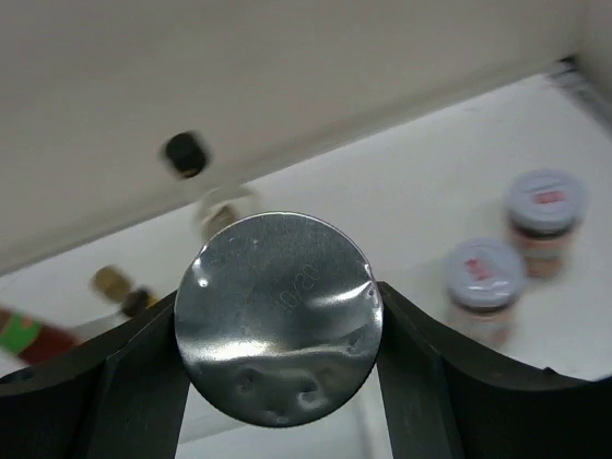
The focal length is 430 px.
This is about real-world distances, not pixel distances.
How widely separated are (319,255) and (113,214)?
2.168 ft

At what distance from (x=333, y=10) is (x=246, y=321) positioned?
1.670 ft

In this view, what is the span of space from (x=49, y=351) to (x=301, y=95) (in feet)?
1.442

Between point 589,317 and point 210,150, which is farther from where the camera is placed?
point 210,150

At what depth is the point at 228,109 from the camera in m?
0.597

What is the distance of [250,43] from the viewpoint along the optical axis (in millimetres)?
534

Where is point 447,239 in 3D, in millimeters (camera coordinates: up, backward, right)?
(-12, -487, 160)

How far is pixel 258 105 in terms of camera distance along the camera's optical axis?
60.1 centimetres

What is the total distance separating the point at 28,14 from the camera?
0.463m

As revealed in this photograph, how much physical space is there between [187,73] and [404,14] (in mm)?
285

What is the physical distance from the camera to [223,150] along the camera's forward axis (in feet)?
2.119

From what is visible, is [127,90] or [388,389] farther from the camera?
[127,90]

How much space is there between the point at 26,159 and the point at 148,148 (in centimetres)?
16.5

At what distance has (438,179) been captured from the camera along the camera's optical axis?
0.542 meters

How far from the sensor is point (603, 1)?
508 millimetres

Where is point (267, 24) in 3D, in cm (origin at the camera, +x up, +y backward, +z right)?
(24.8, -52.2, -4.7)

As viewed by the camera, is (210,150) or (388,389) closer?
(388,389)

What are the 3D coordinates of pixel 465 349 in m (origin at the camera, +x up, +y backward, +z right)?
(-0.024, -0.086, 0.032)

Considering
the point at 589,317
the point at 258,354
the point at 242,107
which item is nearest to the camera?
the point at 258,354

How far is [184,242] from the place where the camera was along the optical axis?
2.017ft

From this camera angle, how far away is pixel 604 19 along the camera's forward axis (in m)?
0.516

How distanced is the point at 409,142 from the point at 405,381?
536 mm

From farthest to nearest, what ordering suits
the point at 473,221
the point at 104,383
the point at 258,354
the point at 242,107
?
the point at 242,107, the point at 473,221, the point at 258,354, the point at 104,383
